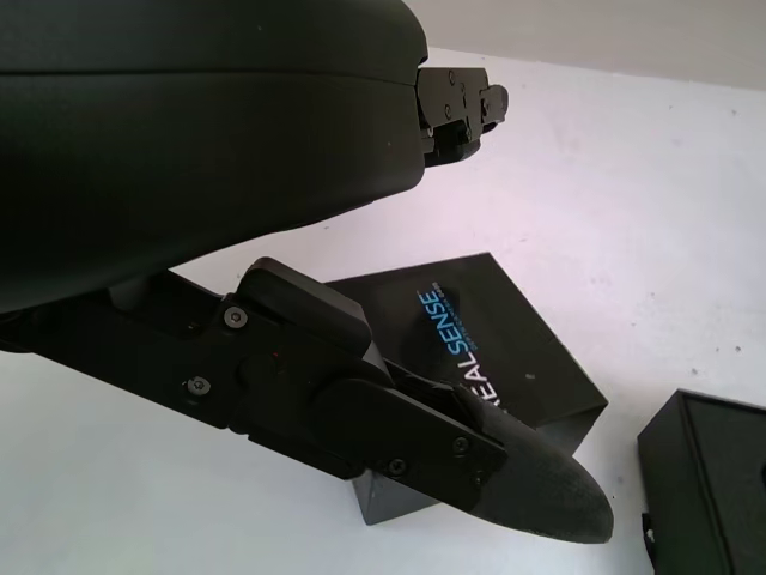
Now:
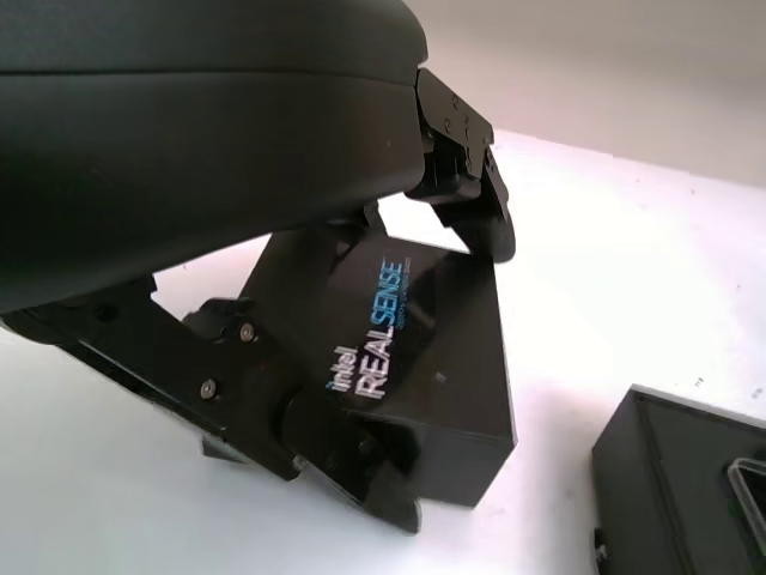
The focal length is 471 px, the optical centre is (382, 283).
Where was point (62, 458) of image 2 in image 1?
[191, 504]
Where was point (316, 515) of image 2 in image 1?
[401, 537]
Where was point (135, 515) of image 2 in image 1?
[258, 549]
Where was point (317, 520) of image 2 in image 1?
[403, 541]
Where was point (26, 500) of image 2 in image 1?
[174, 543]
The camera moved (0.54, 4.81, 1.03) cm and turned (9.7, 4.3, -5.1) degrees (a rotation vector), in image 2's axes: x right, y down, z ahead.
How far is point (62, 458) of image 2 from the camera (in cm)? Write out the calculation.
Match in image 1: (191, 504)
Lens distortion: small
With the camera's turn undone = (191, 504) rotated by (-9.7, -4.3, 5.1) degrees = (100, 599)
Shift in y = 599 - 458 = 141 px
Pixels from centre = 599 - 283 = 316 px
Depth = (focal length × move down - pixels from centre × move ahead) / shift = (471 × 4.81 - 316 × 1.03) / 141 = (2265.51 - 325.48) / 141 = 1940.03 / 141 = 13.8 cm
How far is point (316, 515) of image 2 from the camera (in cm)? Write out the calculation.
Match in image 1: (401, 537)
Lens distortion: small
With the camera's turn undone = (401, 537) rotated by (-9.7, -4.3, 5.1) degrees = (337, 651)
Shift in y = 651 - 515 = 136 px
Pixels from centre = 651 - 283 = 368 px
Depth = (focal length × move down - pixels from centre × move ahead) / shift = (471 × 4.81 - 368 × 1.03) / 136 = (2265.51 - 379.04) / 136 = 1886.47 / 136 = 13.9 cm
